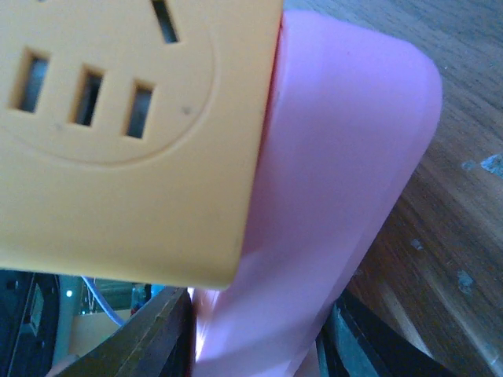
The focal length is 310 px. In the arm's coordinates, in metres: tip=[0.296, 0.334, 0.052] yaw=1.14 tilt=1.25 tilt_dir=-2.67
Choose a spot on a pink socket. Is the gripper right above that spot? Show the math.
Pink socket: at (334, 181)
Going straight down, the gripper lands at: (357, 286)
Error right in the picture ≈ 0.044 m (measured in the arm's xy plane; from this camera angle, the point appears left of the landing spot)
Error up in the picture ≈ 0.028 m
Picture right, in the arm's axes = (cos(yaw), sin(yaw)) = (cos(1.14), sin(1.14)) = (0.418, 0.909)
Picture up, in the arm's axes = (-sin(yaw), cos(yaw)) = (-0.909, 0.418)
Move = error right × picture right + error up × picture up = 0.044 × (0.418, 0.909) + 0.028 × (-0.909, 0.418) = (-0.007, 0.052) m
Goal = tip + move = (0.296, 0.334) + (-0.007, 0.052) = (0.289, 0.386) m
Length of the move = √((-0.007)² + 0.052²) = 0.052 m
Lined up (within 0.02 m)? 0.052 ≥ 0.02, so no
